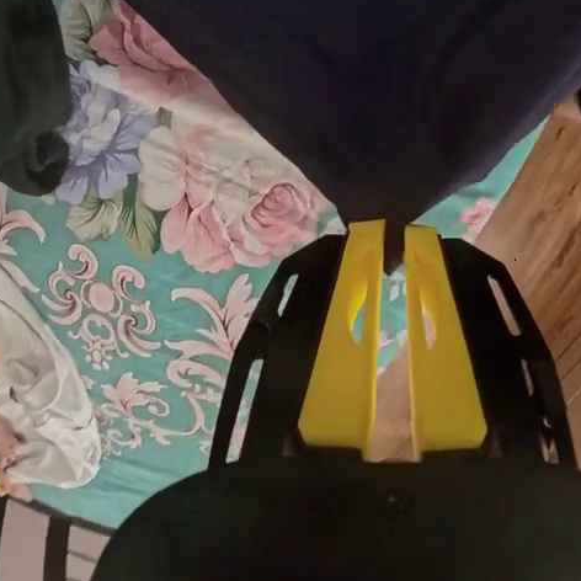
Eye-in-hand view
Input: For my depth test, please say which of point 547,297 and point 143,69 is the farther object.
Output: point 547,297
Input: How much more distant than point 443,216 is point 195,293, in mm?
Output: 70
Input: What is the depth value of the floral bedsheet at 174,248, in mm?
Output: 346
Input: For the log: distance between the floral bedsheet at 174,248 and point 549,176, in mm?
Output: 1368
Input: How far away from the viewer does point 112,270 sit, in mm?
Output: 366
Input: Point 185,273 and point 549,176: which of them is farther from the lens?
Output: point 549,176
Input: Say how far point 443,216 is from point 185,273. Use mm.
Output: 271
